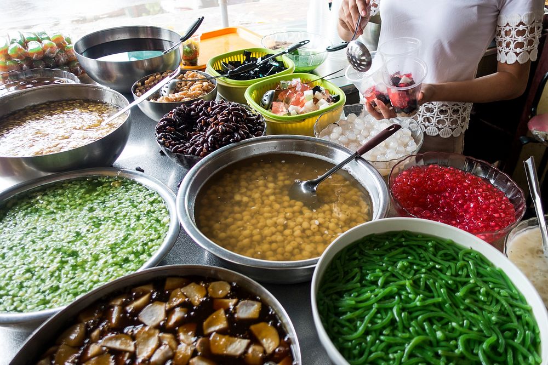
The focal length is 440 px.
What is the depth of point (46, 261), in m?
0.694
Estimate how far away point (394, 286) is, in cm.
60.2
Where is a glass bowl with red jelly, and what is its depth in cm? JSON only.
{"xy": [457, 194], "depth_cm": 76.2}
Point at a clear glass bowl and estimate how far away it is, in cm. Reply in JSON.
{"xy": [471, 168], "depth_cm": 83.0}
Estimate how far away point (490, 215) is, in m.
0.716
